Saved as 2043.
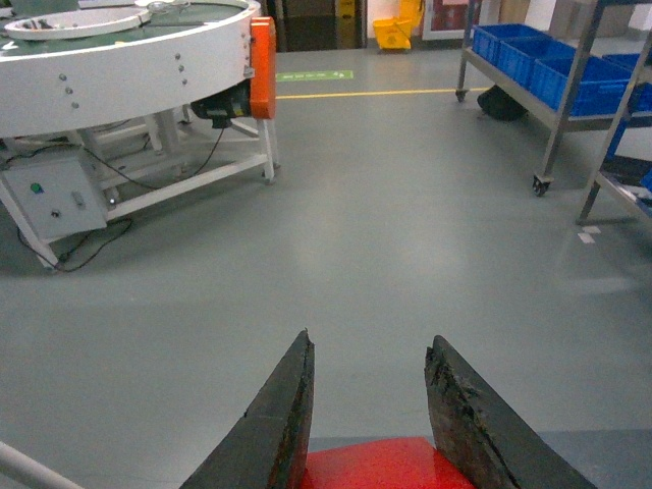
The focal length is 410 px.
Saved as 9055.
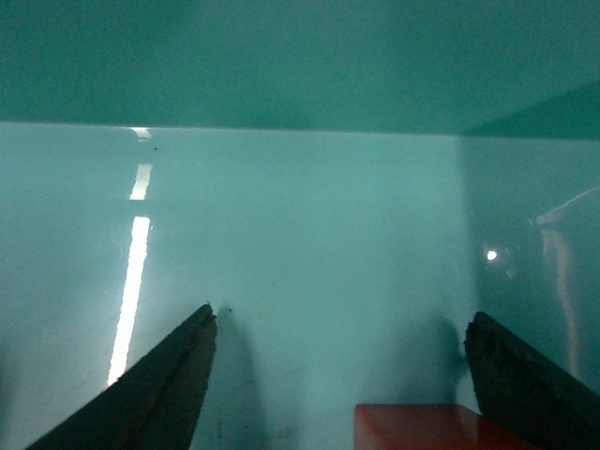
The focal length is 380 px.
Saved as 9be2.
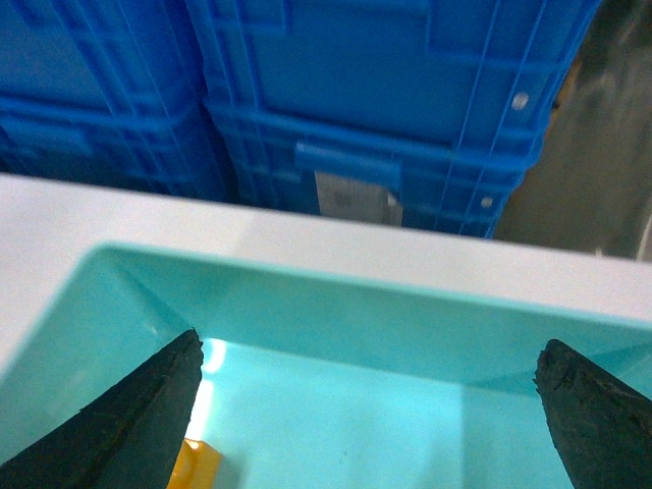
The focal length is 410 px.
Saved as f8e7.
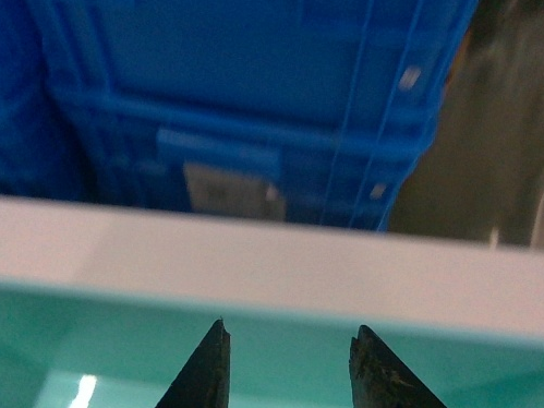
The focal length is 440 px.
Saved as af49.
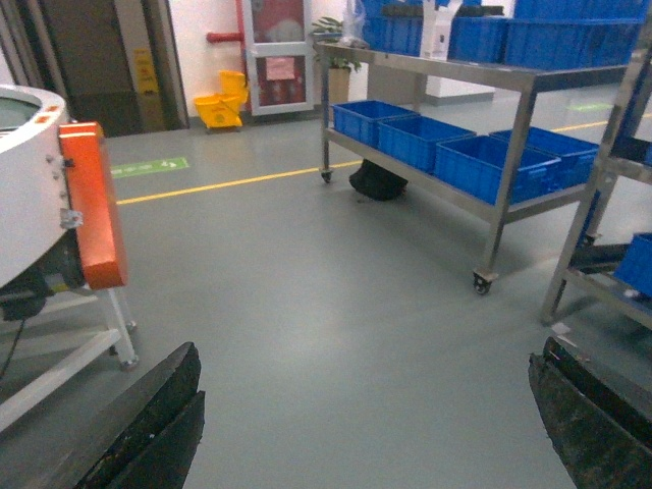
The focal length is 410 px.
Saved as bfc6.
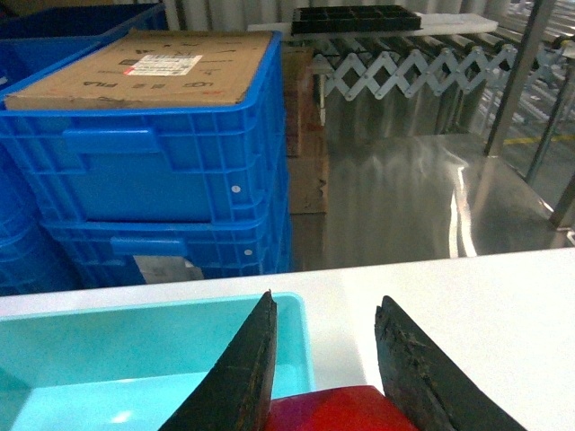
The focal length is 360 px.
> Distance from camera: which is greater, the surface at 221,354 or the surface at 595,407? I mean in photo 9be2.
The surface at 221,354.
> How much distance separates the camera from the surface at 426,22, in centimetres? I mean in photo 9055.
Approximately 8 cm.
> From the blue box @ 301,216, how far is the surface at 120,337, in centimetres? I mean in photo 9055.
About 6 cm, straight-line.
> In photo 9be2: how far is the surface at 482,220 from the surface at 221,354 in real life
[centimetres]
My estimate is 27 cm.
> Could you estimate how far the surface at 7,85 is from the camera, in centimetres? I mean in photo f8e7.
The depth is 33 cm.
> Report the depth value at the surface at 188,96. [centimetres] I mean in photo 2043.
Close to 158 cm.
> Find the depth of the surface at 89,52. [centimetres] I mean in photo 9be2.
Estimated at 34 cm.
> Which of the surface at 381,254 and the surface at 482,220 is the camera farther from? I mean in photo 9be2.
Farther: the surface at 482,220
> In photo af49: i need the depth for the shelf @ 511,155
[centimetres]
Around 148 cm.
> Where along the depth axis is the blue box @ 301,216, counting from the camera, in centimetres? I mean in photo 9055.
Approximately 11 cm.
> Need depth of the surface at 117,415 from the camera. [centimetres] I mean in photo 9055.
Maybe 6 cm.
